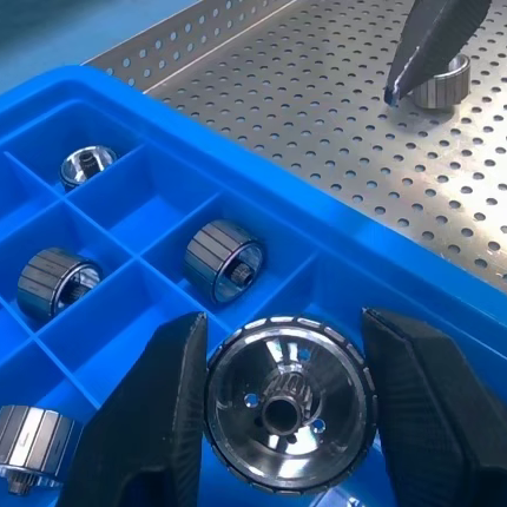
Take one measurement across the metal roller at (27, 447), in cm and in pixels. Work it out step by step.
Actual size ≈ 3.2 cm
Opposite edges: (9, 491), (44, 410)
Size in the image = √((44 - 9)² + (491 - 410)²) = 88 px
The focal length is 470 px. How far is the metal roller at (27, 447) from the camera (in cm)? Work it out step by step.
Distance = focal length × actual size / size in the image = 470 × 3.2 / 88 = 17.1 cm
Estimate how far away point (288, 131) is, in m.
0.313
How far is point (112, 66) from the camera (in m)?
0.327
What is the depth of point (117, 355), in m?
0.207
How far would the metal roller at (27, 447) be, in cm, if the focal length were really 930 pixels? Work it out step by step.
Distance = focal length × actual size / size in the image = 930 × 3.2 / 88 = 33.8 cm
